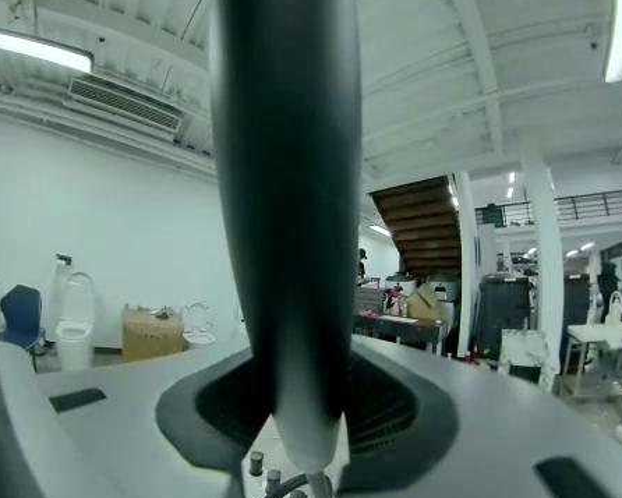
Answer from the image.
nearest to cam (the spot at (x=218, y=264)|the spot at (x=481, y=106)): the spot at (x=481, y=106)
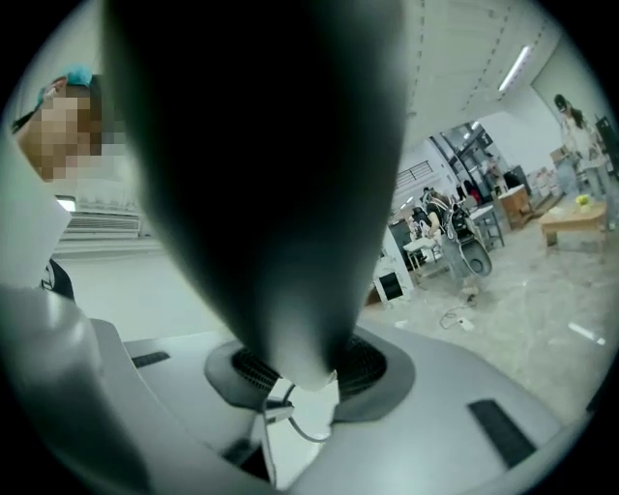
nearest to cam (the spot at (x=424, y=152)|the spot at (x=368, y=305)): the spot at (x=368, y=305)
